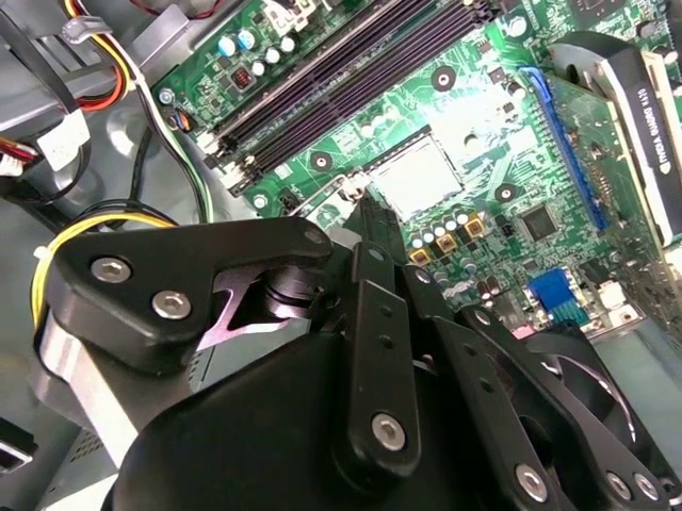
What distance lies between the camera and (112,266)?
2.90 inches

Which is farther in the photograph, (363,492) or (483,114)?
(483,114)

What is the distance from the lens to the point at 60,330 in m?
0.072

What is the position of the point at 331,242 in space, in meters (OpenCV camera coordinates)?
(-0.002, -0.003, 0.128)

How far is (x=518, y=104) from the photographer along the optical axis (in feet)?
0.702

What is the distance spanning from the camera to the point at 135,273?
0.245ft

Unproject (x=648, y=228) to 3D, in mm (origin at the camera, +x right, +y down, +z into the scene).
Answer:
(127, -10, 172)

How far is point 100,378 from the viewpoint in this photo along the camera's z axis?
69 millimetres

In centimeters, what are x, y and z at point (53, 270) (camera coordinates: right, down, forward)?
(-4.7, 0.3, 6.9)

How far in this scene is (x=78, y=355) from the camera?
0.235ft

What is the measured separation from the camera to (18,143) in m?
0.173

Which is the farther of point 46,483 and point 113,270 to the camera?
point 46,483

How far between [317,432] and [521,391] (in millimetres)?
62

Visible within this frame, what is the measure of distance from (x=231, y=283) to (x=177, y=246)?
0.015 meters

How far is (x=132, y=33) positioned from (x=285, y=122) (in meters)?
0.087

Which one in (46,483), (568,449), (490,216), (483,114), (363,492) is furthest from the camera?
(490,216)

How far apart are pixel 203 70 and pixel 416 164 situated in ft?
0.390

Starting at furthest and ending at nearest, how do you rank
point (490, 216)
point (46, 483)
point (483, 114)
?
point (490, 216)
point (483, 114)
point (46, 483)

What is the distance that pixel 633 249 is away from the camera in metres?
0.208

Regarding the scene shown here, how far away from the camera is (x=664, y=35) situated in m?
0.193

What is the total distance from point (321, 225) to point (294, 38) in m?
0.105

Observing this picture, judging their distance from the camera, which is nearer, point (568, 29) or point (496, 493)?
point (496, 493)

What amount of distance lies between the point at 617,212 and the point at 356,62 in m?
0.143
